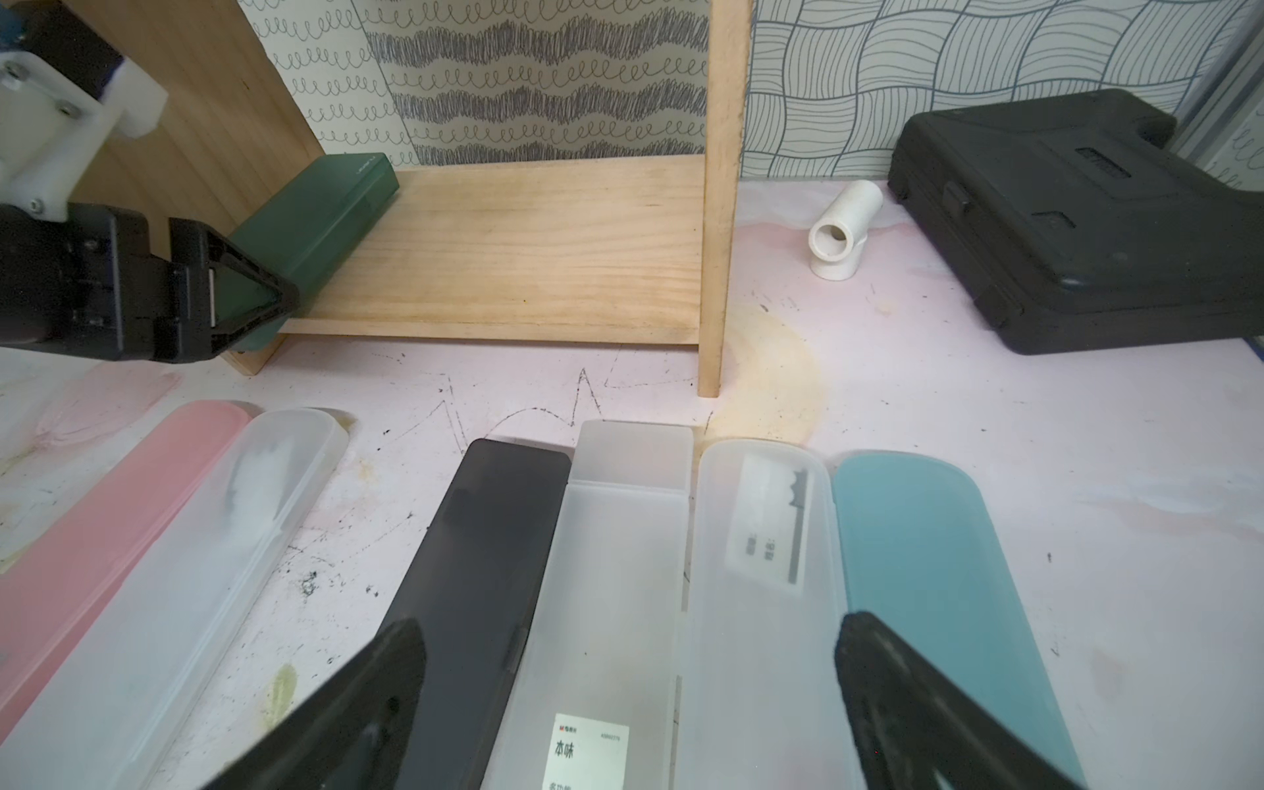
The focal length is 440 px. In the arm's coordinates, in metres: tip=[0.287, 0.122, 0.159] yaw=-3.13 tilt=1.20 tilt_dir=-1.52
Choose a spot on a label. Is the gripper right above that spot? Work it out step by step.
Label: pixel (586, 763)
Where the gripper would land: (655, 726)
Gap right in the picture ~ -0.028 m
Gap up in the picture ~ -0.012 m
Picture right, in the arm's axes = (cos(yaw), sin(yaw)) = (cos(-3.13), sin(-3.13)) = (-1.000, -0.012)
Picture up, in the arm's axes = (-sin(yaw), cos(yaw)) = (0.012, -1.000)
Move = gap right * picture right + gap up * picture up = -0.028 * (-1.000, -0.012) + (-0.012) * (0.012, -1.000) = (0.028, 0.012) m
Goal = tip + move = (0.287, 0.122) + (0.028, 0.012) = (0.315, 0.134) m
Distance to move = sqrt(0.028**2 + 0.012**2) = 0.030 m
Lined up (within 0.02 m)? 0.030 >= 0.02, so no
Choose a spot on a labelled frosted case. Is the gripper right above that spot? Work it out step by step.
Labelled frosted case: pixel (586, 725)
Where the gripper would land: (655, 726)
Gap right in the picture ~ -0.029 m
Gap up in the picture ~ 0.000 m
Picture right, in the arm's axes = (cos(yaw), sin(yaw)) = (cos(-3.13), sin(-3.13)) = (-1.000, -0.012)
Picture up, in the arm's axes = (-sin(yaw), cos(yaw)) = (0.012, -1.000)
Move = gap right * picture right + gap up * picture up = -0.029 * (-1.000, -0.012) + 0.000 * (0.012, -1.000) = (0.029, 0.000) m
Goal = tip + move = (0.287, 0.122) + (0.029, 0.000) = (0.316, 0.122) m
Distance to move = sqrt(0.029**2 + 0.000**2) = 0.029 m
Lined up (within 0.02 m)? 0.029 >= 0.02, so no
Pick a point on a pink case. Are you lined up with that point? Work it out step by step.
Pink case: pixel (155, 465)
Where the gripper would land: (655, 726)
Gap right in the picture ~ -0.342 m
Gap up in the picture ~ 0.139 m
Picture right, in the arm's axes = (cos(yaw), sin(yaw)) = (cos(-3.13), sin(-3.13)) = (-1.000, -0.012)
Picture up, in the arm's axes = (-sin(yaw), cos(yaw)) = (0.012, -1.000)
Move = gap right * picture right + gap up * picture up = -0.342 * (-1.000, -0.012) + 0.139 * (0.012, -1.000) = (0.344, -0.135) m
Goal = tip + move = (0.287, 0.122) + (0.344, -0.135) = (0.631, -0.013) m
Distance to move = sqrt(0.344**2 + (-0.135)**2) = 0.370 m
Lined up (within 0.02 m)? 0.370 >= 0.02, so no
